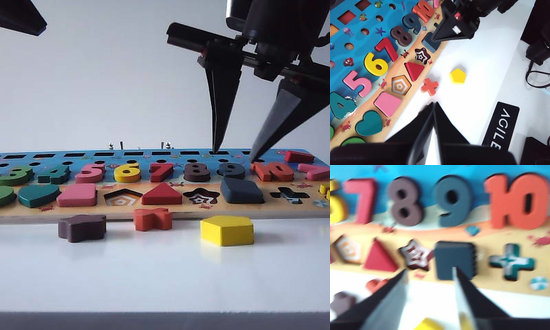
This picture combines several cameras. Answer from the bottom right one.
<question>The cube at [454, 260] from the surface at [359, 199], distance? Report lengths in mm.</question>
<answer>~95 millimeters</answer>
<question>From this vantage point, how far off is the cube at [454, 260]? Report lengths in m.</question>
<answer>The cube at [454, 260] sits about 0.163 meters away.</answer>
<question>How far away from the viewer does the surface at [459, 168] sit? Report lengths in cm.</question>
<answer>I'd say 13.8 centimeters.</answer>
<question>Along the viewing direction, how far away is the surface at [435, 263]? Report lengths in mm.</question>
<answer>It's roughly 171 millimeters from the lens.</answer>
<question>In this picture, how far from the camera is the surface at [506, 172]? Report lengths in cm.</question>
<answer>It's roughly 13.1 centimeters from the lens.</answer>
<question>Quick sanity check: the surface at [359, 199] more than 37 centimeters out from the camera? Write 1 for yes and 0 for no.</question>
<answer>0</answer>
